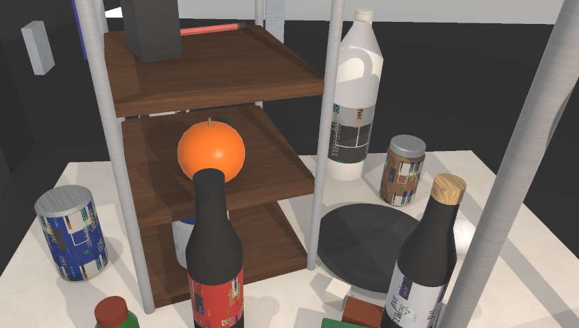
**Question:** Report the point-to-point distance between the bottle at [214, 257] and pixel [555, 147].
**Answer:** 105.4 inches

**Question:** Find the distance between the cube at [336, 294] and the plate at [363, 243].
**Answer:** 5.3 inches

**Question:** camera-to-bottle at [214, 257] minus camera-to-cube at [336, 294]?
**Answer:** -4.9 inches

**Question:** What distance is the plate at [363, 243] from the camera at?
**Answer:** 25.4 inches

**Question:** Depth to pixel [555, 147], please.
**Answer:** 97.3 inches

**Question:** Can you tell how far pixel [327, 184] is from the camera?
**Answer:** 30.9 inches

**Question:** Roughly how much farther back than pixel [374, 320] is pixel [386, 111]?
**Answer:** 91.3 inches

